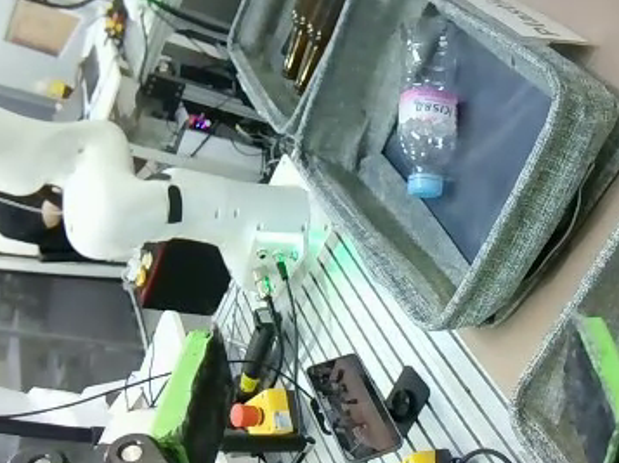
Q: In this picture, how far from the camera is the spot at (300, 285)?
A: about 1052 millimetres
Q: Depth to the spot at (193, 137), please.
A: about 2620 millimetres
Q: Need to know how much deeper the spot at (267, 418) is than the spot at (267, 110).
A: about 207 millimetres
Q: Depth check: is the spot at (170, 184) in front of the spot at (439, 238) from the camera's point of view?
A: no
